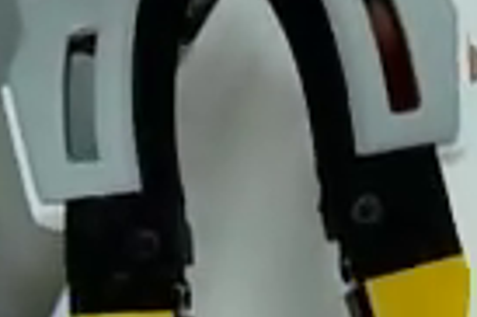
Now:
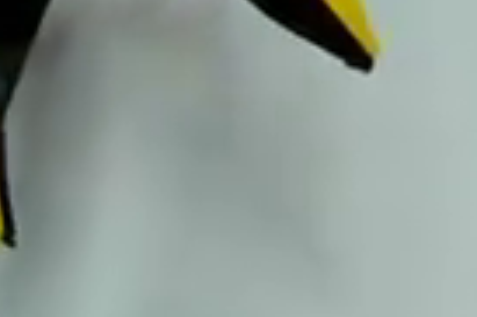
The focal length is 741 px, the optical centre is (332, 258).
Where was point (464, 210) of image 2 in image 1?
out of view
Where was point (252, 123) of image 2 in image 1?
hidden
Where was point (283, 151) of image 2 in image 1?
hidden
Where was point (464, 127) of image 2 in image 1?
out of view
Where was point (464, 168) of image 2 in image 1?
out of view
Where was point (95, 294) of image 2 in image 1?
out of view
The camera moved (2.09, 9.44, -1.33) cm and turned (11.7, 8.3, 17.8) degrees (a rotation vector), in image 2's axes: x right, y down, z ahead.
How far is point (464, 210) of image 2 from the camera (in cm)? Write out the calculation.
In image 1: out of view, so can't triangulate
Depth ~ 25.1 cm
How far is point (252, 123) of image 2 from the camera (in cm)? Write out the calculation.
In image 1: hidden, so can't triangulate
Depth ~ 27.1 cm
